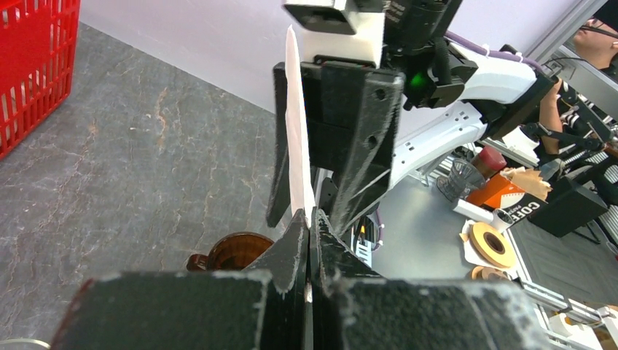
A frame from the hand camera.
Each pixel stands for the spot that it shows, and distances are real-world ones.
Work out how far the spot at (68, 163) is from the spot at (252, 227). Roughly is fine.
0.28 m
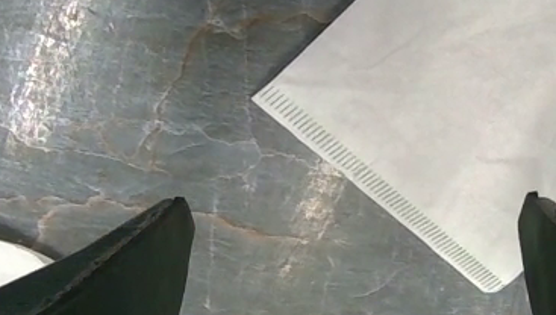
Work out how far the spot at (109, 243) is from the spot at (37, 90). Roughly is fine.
0.09 m
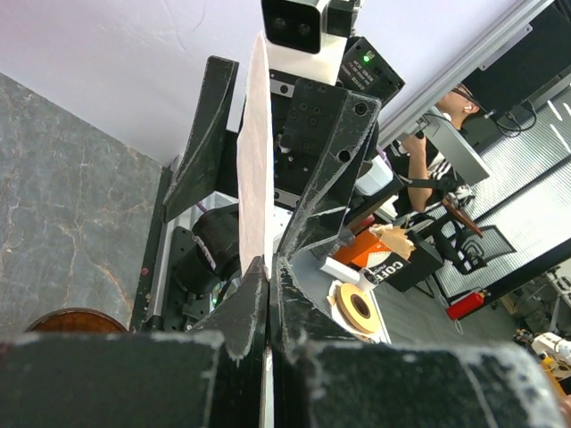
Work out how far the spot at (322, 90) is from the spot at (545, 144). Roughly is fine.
4.64 m
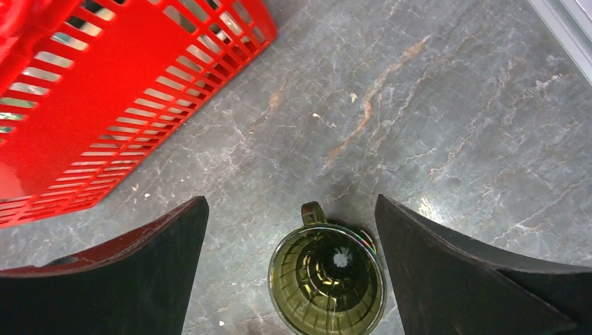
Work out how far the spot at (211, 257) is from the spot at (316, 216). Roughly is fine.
0.18 m
